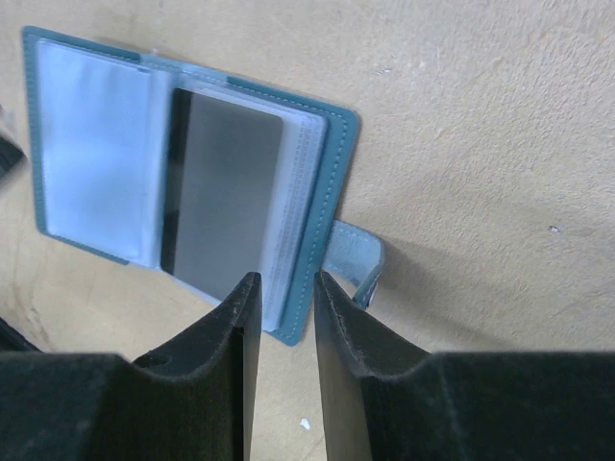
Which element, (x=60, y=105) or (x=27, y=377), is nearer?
(x=27, y=377)

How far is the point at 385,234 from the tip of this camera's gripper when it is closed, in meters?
0.039

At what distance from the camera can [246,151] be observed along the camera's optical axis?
15.9 centimetres

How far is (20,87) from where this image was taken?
240 mm

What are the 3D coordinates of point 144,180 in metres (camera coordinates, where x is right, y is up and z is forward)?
(-0.072, 0.022, 0.181)

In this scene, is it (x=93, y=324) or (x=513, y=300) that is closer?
(x=513, y=300)

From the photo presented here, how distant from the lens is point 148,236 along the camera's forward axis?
7.55 inches

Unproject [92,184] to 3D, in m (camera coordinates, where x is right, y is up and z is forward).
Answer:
(-0.099, 0.021, 0.188)

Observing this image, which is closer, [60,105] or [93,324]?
[60,105]

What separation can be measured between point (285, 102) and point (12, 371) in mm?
135

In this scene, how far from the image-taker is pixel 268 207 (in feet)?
0.534

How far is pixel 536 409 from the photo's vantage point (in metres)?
0.032

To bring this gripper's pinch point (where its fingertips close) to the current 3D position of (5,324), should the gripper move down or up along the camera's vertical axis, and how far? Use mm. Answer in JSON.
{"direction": "down", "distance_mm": 62}

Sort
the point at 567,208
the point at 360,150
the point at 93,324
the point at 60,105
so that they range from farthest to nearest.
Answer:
the point at 93,324 → the point at 60,105 → the point at 360,150 → the point at 567,208

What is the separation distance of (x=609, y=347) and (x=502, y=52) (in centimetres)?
9.3

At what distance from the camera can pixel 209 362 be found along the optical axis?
7.0 cm

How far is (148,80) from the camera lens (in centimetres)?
16.6

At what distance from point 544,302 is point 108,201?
18.0 cm

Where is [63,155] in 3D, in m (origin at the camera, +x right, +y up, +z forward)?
(-0.111, 0.034, 0.185)

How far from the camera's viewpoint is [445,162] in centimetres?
13.6

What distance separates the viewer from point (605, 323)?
12.6 cm

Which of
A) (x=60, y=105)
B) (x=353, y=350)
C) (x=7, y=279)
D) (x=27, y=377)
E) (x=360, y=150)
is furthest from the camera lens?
(x=7, y=279)

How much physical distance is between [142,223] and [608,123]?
17.6 cm

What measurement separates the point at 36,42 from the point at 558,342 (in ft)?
0.726

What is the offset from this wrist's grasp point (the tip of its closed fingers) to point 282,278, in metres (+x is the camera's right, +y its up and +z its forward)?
(-0.003, -0.002, 0.023)

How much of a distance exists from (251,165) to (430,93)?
68 millimetres

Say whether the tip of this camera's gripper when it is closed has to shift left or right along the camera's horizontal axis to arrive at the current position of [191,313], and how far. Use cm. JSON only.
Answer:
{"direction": "left", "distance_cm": 5.4}
